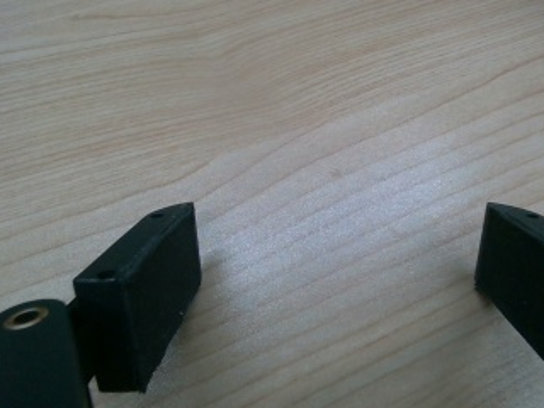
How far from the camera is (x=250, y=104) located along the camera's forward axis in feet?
0.444

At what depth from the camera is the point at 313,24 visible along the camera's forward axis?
0.155m

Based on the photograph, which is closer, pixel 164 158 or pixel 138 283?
pixel 138 283

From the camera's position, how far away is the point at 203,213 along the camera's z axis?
115mm

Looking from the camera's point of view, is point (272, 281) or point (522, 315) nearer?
point (522, 315)

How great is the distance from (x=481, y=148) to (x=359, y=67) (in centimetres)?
5.5

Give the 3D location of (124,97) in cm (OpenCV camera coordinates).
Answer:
(-5.4, -3.9, 14.1)

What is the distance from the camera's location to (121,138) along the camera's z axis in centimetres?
13.1

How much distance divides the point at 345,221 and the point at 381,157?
27mm

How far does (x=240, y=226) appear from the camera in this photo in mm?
112

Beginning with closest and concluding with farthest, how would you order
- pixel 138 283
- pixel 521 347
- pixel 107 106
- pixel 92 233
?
1. pixel 138 283
2. pixel 521 347
3. pixel 92 233
4. pixel 107 106

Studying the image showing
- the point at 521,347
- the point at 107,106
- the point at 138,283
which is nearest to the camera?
the point at 138,283

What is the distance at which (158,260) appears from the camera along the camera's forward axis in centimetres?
7.1

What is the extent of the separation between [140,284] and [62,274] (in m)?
0.059

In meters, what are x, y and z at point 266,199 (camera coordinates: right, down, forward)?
(-0.002, -0.001, 0.116)

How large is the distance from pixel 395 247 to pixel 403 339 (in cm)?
2.6

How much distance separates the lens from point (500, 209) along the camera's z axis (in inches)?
3.03

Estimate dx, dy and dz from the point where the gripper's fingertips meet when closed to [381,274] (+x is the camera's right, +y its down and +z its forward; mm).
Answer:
(12, 12, -11)

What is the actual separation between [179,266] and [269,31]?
115 mm

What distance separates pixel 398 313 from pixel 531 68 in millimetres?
113

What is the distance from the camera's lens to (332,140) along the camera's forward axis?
0.410ft

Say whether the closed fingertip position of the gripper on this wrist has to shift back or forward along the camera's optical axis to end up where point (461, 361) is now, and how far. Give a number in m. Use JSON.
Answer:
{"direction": "back", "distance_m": 0.023}

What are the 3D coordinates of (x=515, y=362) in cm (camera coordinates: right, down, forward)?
(6.2, 4.0, 8.8)

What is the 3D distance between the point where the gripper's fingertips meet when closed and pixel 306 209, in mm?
10

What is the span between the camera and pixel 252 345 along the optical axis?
0.096 meters

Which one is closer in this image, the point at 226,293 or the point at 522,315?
the point at 522,315

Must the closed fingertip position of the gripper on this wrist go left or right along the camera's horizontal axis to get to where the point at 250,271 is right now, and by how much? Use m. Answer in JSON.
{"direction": "left", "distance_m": 0.025}
